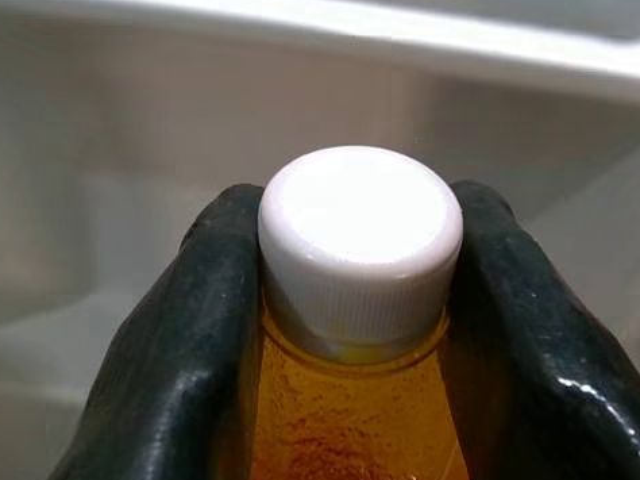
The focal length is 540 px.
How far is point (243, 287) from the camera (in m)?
0.066
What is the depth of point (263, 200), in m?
0.077
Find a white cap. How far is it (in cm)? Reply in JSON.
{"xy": [361, 223], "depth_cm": 7.2}
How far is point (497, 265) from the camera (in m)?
0.068
